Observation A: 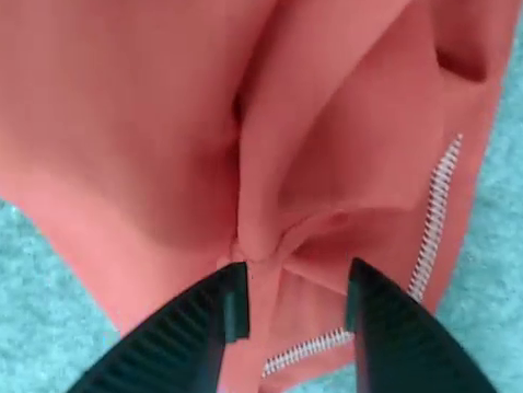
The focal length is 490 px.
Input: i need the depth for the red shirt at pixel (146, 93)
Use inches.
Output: approximately 5.8 inches
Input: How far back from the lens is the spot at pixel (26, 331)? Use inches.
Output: approximately 7.8 inches
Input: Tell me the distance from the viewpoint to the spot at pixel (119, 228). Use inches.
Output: approximately 6.8 inches
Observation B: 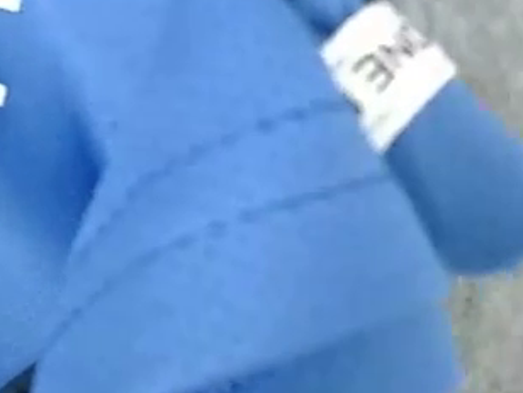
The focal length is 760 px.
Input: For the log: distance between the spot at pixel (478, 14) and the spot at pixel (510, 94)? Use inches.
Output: approximately 0.7 inches
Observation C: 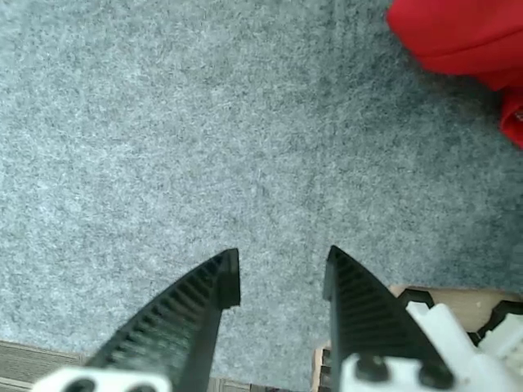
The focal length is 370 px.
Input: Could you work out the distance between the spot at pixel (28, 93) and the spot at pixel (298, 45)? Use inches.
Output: approximately 6.4 inches
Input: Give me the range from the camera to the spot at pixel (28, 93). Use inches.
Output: approximately 8.8 inches
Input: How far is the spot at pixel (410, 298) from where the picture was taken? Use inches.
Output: approximately 8.8 inches
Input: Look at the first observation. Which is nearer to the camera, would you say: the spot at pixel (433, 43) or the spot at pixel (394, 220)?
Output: the spot at pixel (433, 43)
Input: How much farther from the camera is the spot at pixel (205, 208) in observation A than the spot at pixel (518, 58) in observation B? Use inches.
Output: 0.9 inches
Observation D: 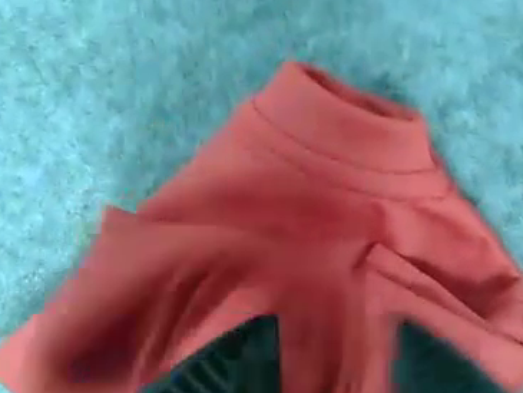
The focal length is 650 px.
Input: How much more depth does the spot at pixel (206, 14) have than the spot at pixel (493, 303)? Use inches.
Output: approximately 1.8 inches
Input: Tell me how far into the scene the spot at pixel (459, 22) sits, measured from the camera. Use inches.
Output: approximately 8.9 inches
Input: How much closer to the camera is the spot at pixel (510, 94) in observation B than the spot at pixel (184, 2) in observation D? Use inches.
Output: 3.8 inches
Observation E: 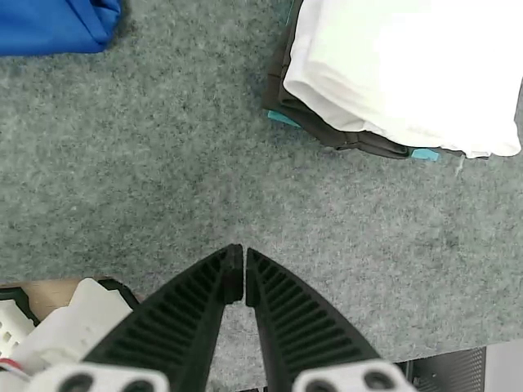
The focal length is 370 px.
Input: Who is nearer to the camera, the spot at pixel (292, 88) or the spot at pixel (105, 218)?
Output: the spot at pixel (292, 88)
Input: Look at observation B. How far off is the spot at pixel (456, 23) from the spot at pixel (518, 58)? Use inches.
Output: approximately 0.6 inches
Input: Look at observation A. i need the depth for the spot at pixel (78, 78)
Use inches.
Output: approximately 5.8 inches
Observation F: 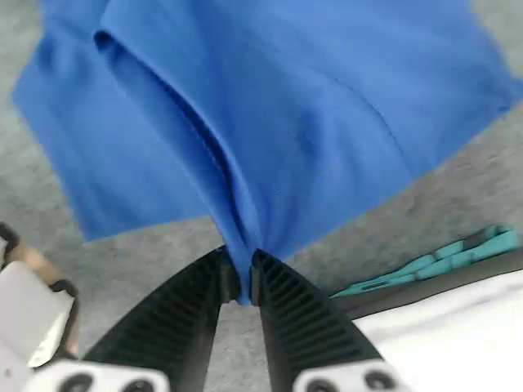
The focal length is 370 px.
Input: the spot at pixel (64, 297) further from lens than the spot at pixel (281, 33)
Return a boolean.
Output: true
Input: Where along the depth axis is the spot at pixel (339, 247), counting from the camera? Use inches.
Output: approximately 9.8 inches
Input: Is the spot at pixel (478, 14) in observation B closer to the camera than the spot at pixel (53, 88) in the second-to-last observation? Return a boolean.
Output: true
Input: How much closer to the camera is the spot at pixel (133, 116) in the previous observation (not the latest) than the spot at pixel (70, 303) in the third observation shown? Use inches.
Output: 1.7 inches
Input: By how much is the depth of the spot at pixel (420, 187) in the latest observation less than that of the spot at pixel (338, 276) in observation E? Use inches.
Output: 1.7 inches
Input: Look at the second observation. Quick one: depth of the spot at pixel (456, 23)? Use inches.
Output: approximately 5.4 inches
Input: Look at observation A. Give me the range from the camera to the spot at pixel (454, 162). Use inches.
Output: approximately 6.6 inches
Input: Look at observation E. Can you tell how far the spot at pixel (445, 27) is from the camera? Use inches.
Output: approximately 7.8 inches
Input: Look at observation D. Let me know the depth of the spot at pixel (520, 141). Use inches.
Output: approximately 8.7 inches
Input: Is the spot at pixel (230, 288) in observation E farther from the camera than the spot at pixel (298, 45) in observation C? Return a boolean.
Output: false
